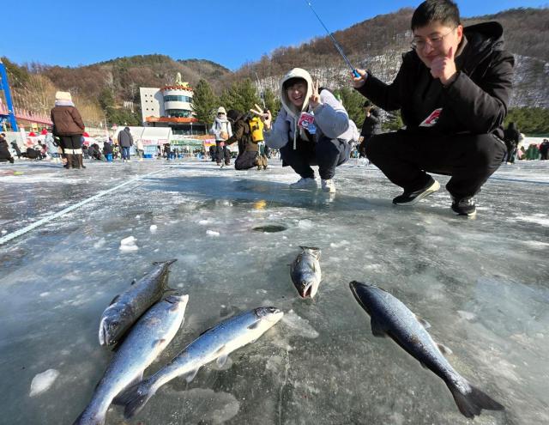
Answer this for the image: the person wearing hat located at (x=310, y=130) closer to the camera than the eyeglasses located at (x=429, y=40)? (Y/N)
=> N
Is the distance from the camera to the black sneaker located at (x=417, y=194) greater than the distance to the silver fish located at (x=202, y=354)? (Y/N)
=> Y
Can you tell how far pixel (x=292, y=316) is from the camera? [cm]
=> 83.0cm
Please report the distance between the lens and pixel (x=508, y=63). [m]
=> 1.382m
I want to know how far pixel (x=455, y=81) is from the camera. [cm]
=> 123.8cm
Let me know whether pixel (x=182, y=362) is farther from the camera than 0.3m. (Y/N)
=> Y
